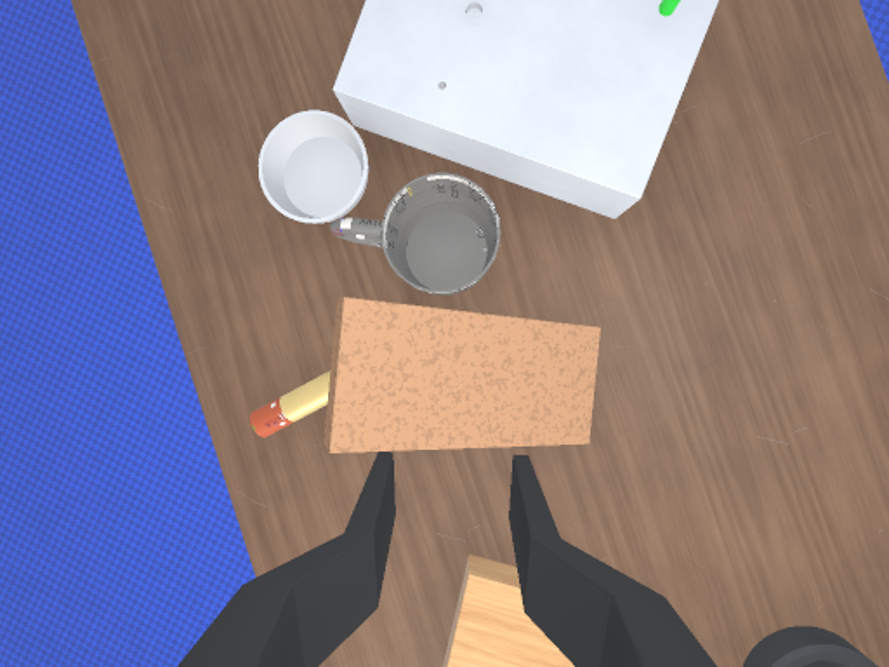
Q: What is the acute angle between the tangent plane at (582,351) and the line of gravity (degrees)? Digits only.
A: 62
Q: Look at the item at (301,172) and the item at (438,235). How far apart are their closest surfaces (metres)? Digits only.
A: 0.009
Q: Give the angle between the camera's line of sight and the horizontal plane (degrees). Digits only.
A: 86
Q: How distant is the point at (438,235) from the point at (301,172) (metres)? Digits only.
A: 0.113
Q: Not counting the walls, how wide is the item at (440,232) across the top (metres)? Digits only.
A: 0.068
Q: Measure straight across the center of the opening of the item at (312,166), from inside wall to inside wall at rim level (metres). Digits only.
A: 0.072
